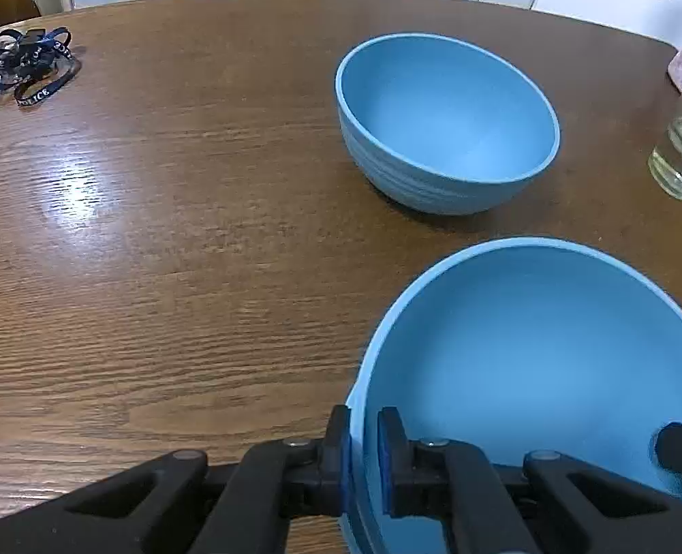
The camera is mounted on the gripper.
Measure the large light-blue plastic bowl at (x=546, y=358) to point (x=375, y=196), straight line. (in inches)
=> 7.4 in
Estimate the distance between the camera and the round brown wood-grain table at (x=96, y=247). (in inches)
=> 12.0 in
Report the depth value at point (x=221, y=509). (in inches)
=> 2.8 in
Find the distance between the matching light-blue plastic bowl at (x=447, y=121) and the camera. (in inches)
=> 14.8 in
I need to know which is nearer the camera, the large light-blue plastic bowl at (x=546, y=358) or point (x=375, y=196).
=> The large light-blue plastic bowl at (x=546, y=358)
Which of point (x=84, y=117) and point (x=445, y=484) is the camera farther from?
=> Point (x=84, y=117)
How far does the camera sit from point (x=22, y=165), in inches?
=> 13.1 in
What is the distance between the camera and point (x=448, y=345), in inches?
=> 7.5 in
